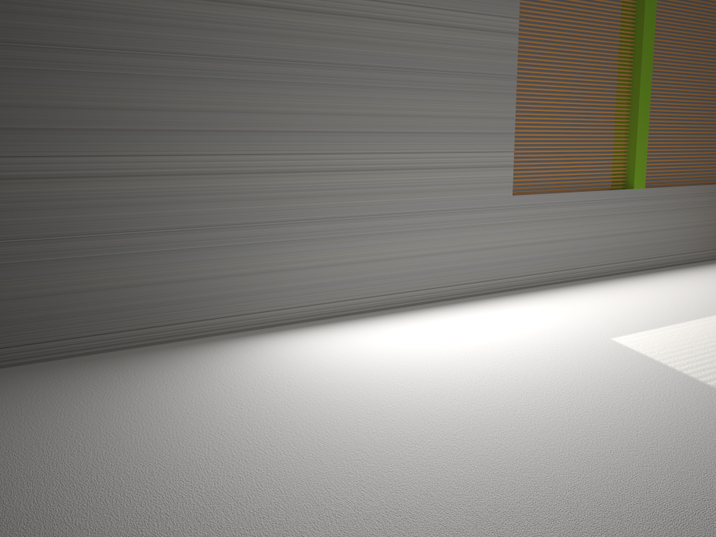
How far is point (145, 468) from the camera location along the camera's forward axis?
7.42 ft

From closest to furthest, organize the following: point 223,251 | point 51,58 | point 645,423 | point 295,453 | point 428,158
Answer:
point 295,453 → point 645,423 → point 51,58 → point 223,251 → point 428,158

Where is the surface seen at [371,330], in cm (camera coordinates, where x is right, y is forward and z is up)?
(8, 380, -34)

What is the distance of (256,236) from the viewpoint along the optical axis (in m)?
3.69

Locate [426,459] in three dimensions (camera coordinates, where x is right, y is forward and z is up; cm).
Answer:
(23, 233, -64)

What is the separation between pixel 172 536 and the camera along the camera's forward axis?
1.89 metres

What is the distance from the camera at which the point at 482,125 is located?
4.36 metres

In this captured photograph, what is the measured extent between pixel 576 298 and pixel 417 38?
200 centimetres

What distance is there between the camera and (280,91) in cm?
361

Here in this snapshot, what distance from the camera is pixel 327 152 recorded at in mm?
3822

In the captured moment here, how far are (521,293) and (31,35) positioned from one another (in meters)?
3.31

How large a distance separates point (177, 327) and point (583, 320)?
2.30 metres

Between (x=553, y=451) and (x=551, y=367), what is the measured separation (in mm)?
888

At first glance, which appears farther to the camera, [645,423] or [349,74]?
[349,74]

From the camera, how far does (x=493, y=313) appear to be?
417 cm

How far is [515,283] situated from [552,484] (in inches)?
106

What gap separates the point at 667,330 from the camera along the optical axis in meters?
3.84

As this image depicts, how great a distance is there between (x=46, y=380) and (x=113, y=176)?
0.98 meters

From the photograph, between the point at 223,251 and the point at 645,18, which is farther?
the point at 645,18

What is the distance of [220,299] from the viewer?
12.0 feet

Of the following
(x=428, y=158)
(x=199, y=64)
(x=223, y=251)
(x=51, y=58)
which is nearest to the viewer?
(x=51, y=58)

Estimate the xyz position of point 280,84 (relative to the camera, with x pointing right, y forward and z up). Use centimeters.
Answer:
(-42, 360, 99)
